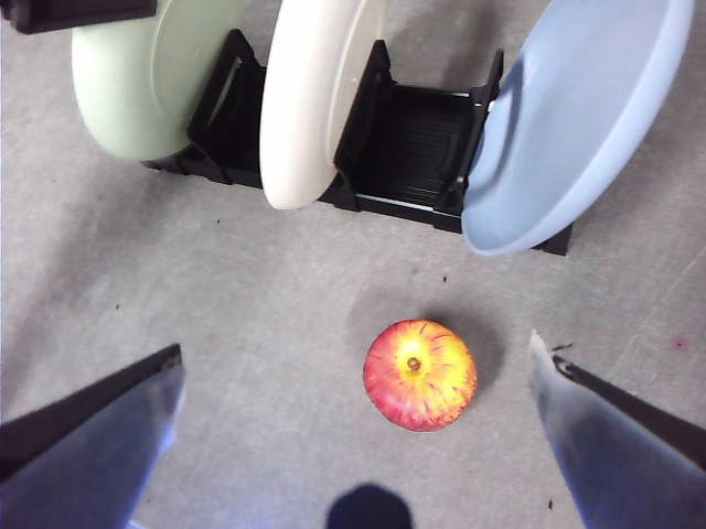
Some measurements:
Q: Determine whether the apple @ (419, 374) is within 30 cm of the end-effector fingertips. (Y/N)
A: Y
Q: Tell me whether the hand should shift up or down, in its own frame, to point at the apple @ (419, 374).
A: down
